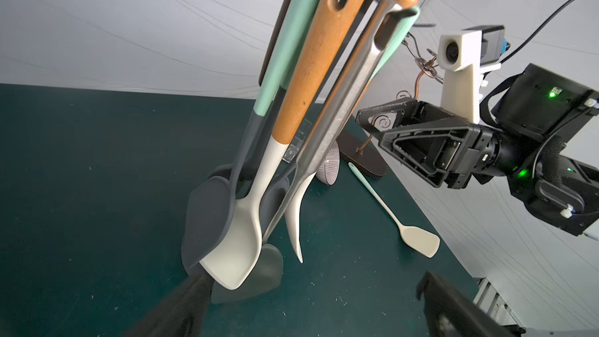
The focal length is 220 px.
**Question:** From the gripper's perspective, how far above or below its aim is the wooden handle @ column 333, row 20?
**Answer:** 96 mm up

**Question:** Lateral shift needed to align the end effector with the wooden handle @ column 333, row 20?
**Answer:** 10 mm to the right

**Question:** What's the distance from my viewpoint to the wooden handle @ column 333, row 20?
**Answer:** 121 mm

